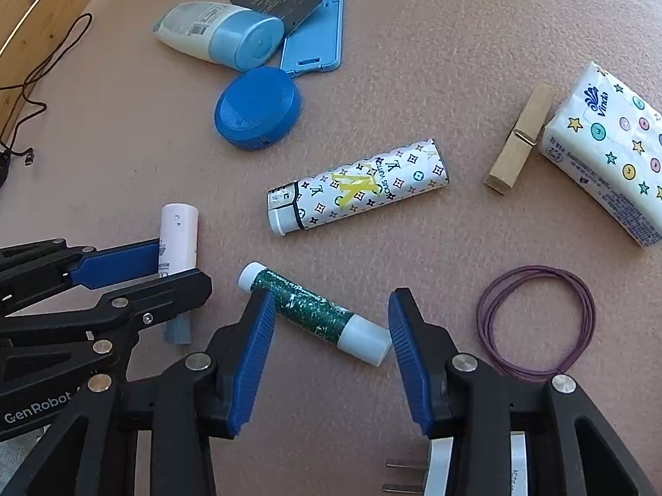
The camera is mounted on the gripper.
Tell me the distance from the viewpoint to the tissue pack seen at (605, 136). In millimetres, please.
About 100 millimetres.
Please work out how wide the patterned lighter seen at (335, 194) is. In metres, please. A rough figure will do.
It's about 0.02 metres across.
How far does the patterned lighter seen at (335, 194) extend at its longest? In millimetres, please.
It comes to about 79 millimetres.
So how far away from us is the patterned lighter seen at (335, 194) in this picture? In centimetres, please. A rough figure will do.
Roughly 14 centimetres.
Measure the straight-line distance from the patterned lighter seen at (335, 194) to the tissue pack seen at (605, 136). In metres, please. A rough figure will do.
My estimate is 0.12 metres.
